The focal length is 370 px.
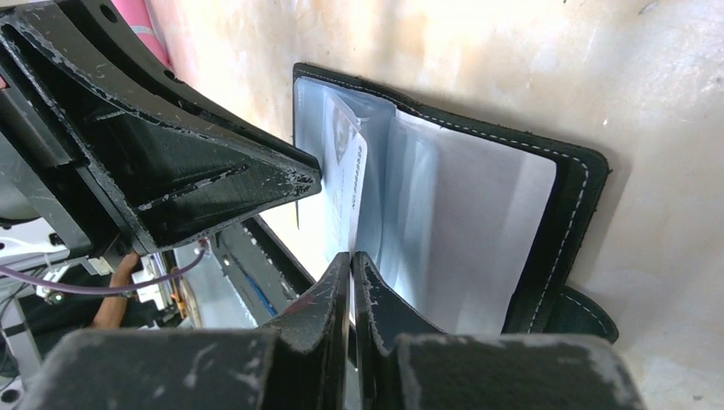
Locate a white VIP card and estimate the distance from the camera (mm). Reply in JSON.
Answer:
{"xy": [347, 184], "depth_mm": 152}

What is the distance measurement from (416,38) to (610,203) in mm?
81

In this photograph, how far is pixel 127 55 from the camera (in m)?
0.153

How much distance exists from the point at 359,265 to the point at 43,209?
12.2 centimetres

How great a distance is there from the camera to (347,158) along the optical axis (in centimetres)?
15.0

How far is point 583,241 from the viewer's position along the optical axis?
3.98 inches

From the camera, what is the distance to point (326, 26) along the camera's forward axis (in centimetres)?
16.7

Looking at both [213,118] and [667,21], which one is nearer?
[667,21]

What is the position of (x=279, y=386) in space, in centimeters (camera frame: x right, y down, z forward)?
(-0.8, 1.7, 3.5)

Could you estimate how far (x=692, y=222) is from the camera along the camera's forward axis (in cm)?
8.1

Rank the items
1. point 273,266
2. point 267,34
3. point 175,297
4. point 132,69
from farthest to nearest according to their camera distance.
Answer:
1. point 175,297
2. point 273,266
3. point 267,34
4. point 132,69

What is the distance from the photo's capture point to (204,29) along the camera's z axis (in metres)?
0.298

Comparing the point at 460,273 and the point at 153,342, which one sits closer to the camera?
the point at 153,342

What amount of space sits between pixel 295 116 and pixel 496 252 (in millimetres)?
132

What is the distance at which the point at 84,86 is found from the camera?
0.126m

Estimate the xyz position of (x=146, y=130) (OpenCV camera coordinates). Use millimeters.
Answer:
(-85, -30, 144)

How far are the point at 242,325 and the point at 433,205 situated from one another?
16.11 inches

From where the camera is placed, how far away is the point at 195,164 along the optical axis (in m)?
0.155
